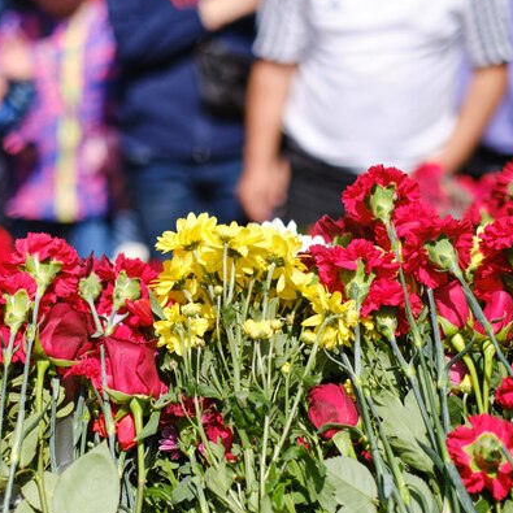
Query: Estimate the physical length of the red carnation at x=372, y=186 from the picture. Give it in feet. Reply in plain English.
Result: Lengthwise, the red carnation at x=372, y=186 comes in at around 0.2 ft.
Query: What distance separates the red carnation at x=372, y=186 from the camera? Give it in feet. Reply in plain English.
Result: The depth of the red carnation at x=372, y=186 is 4.8 ft.
